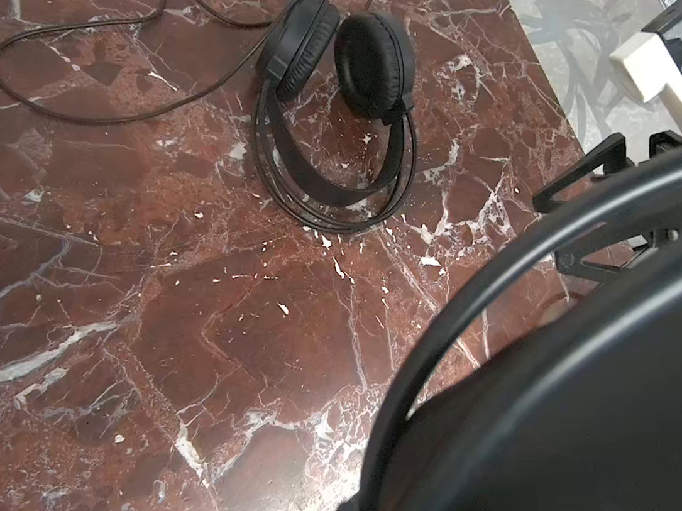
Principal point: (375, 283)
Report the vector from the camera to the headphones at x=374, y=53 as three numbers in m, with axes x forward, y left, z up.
(0.436, 0.000, 0.224)

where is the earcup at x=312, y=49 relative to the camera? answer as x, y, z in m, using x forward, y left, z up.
(0.398, 0.059, 0.207)

